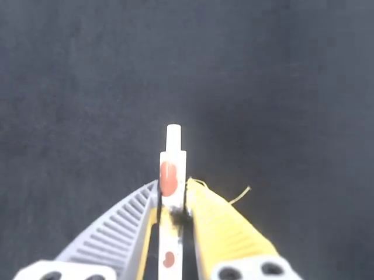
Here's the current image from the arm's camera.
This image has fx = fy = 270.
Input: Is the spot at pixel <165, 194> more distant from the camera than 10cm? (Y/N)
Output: Y.
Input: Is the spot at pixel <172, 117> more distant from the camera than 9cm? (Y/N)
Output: Y.
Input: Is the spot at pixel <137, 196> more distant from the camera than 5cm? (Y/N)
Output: Y.
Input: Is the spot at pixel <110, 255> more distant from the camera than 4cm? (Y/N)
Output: Y.
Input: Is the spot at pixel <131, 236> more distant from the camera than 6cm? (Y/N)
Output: Y.
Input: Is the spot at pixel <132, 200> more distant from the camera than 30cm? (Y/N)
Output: N.
